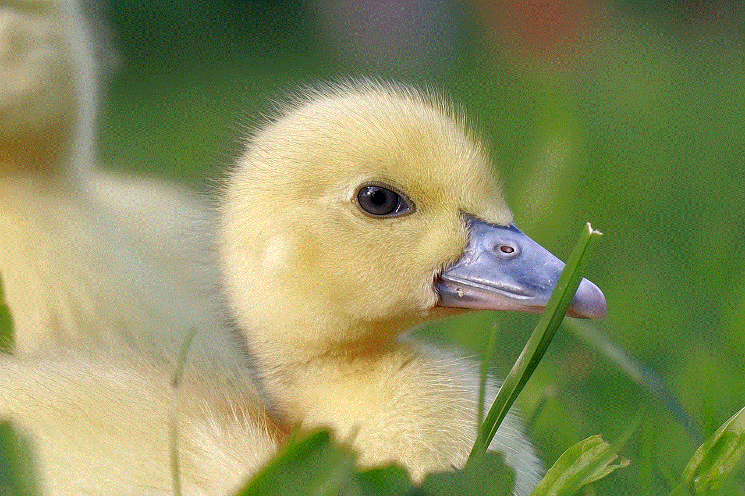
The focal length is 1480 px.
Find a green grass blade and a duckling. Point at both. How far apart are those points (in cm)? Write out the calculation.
Green grass blade: at (538, 339), depth ≈ 17.1 cm
Duckling: at (377, 270), depth ≈ 18.9 cm
Offset in the image plane ≈ 2.0 cm
Depth offset = 18.9 - 17.1 = 1.8 cm
Straight-line distance = √(offset in the image plane² + depth offset²) = √(2.0² + 1.8²) = 2.7 cm
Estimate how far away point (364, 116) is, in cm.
19.5
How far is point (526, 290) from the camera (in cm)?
18.5
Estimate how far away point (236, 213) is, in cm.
19.7
